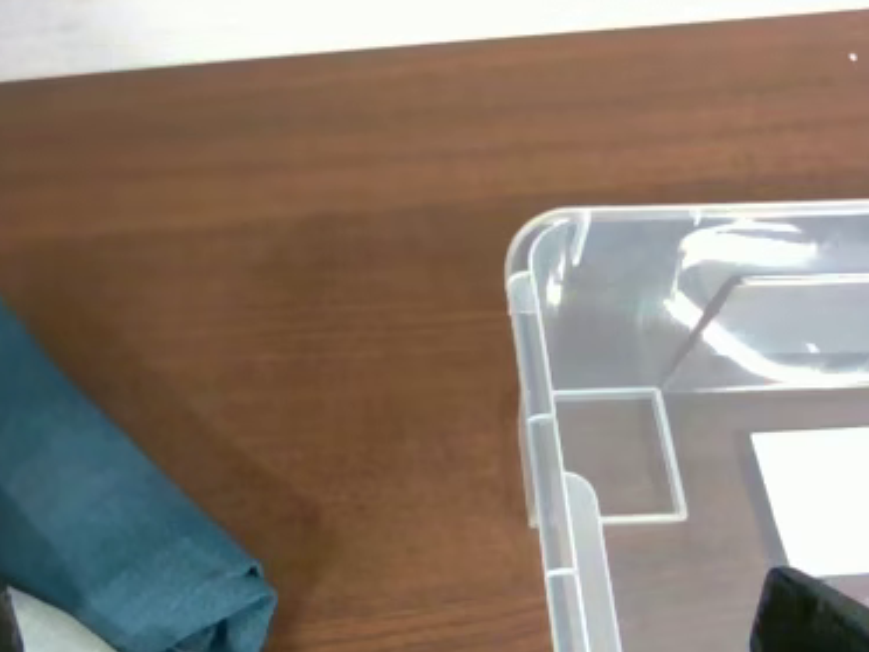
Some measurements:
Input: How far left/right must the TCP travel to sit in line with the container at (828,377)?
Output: Right: 0.226 m.
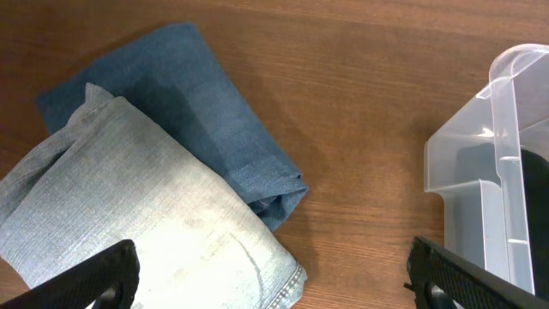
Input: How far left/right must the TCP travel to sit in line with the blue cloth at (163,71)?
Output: Left: 0.116 m.
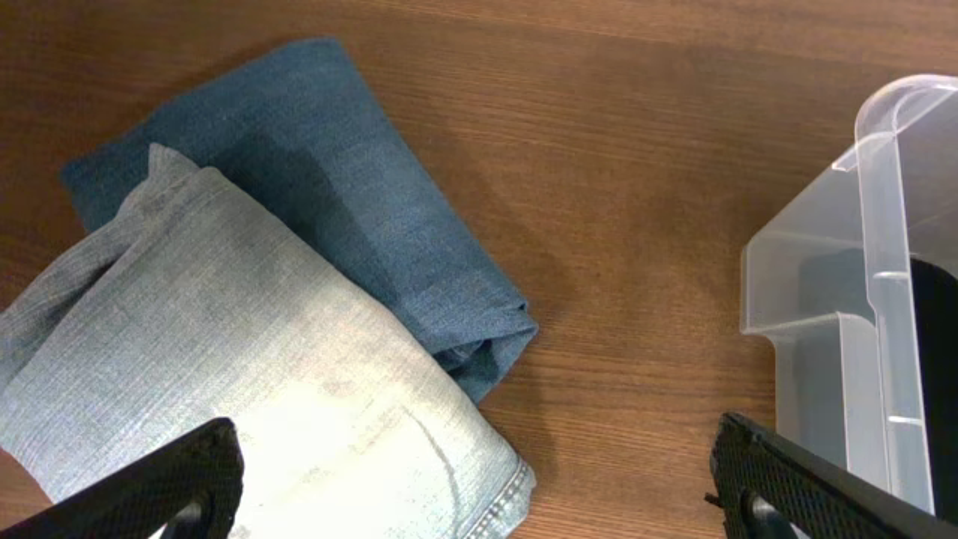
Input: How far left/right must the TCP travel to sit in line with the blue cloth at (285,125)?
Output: Left: 0.116 m.
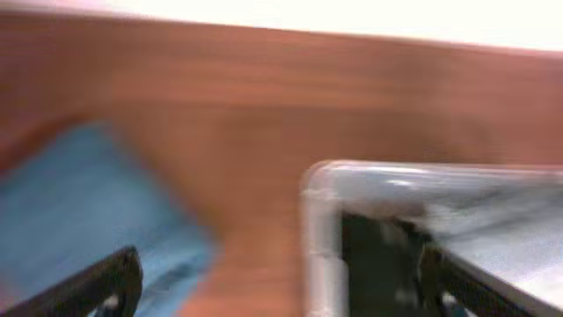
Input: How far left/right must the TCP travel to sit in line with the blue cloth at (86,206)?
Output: Left: 0.226 m.
